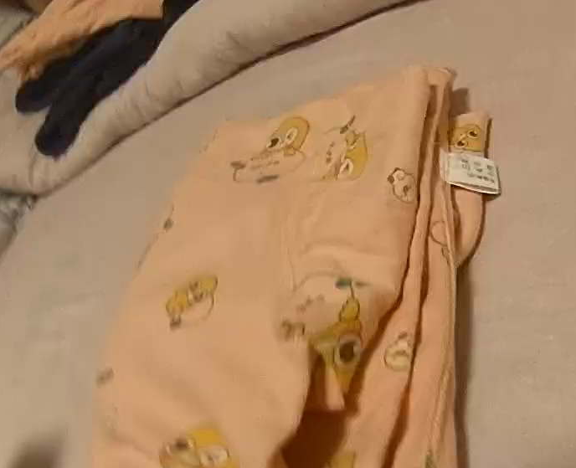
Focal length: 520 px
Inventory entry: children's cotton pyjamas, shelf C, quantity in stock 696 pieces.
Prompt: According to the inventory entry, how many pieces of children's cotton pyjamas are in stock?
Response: There are 696 pieces in stock.

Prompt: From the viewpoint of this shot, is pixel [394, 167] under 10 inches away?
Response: Yes.

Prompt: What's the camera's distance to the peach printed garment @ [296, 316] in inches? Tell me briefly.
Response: Around 6.1 inches.

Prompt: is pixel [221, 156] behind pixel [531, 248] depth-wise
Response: Yes.

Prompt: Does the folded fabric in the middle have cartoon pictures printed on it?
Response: Yes, it has cartoon prints.

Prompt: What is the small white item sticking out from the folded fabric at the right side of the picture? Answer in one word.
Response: Label

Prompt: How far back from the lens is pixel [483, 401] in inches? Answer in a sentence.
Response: It's roughly 5.2 inches from the lens.

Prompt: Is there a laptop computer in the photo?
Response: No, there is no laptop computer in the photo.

